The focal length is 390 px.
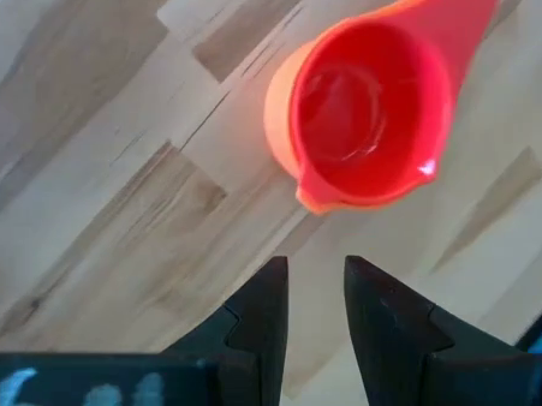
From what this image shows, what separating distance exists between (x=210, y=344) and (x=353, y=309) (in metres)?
0.04

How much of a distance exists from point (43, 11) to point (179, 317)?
6.58 inches

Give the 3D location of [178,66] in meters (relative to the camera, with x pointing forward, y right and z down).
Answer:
(0.196, -0.046, -0.068)

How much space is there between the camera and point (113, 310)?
21.5cm

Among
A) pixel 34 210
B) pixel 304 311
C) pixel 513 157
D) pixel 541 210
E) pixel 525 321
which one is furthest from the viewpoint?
pixel 525 321

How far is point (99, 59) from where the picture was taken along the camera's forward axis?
0.610ft

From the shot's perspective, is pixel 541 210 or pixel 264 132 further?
pixel 541 210

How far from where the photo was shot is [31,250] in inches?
7.73

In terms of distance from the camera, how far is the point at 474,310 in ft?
0.97

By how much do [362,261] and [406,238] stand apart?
17.4 centimetres

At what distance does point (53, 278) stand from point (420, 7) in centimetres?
21.8

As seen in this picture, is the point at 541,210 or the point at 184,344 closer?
the point at 184,344

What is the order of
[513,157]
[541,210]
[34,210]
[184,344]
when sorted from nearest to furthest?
[184,344]
[34,210]
[513,157]
[541,210]

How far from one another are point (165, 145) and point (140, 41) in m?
0.05

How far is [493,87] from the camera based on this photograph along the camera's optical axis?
25.4 centimetres

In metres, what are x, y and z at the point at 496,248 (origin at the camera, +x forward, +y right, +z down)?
(0.288, 0.172, 0.034)

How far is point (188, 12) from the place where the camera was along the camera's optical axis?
192 millimetres

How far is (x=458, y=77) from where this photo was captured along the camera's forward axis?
18.2 cm

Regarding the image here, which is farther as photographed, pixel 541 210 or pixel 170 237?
pixel 541 210

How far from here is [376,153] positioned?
212 mm

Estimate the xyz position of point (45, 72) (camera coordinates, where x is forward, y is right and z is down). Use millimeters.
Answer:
(181, -103, -60)

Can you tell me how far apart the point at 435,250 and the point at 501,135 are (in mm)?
93

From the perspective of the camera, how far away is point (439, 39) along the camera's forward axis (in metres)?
0.17
